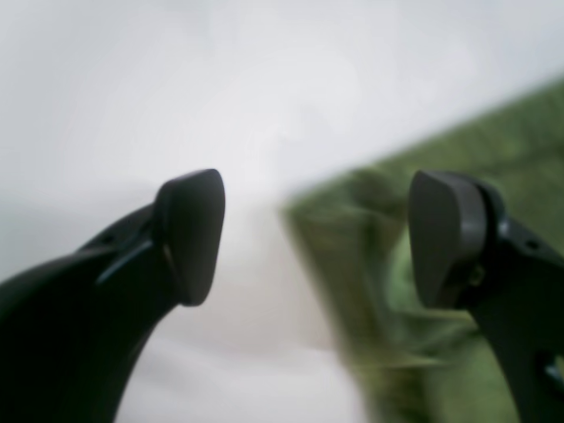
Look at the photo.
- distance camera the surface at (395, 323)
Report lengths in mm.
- 143 mm
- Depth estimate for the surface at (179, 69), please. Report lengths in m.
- 0.170 m
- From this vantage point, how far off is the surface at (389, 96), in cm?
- 13.3 cm
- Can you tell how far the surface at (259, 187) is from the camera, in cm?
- 16.3 cm
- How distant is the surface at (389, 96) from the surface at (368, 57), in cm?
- 1.9 cm
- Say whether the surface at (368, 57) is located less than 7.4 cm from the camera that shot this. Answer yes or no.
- No
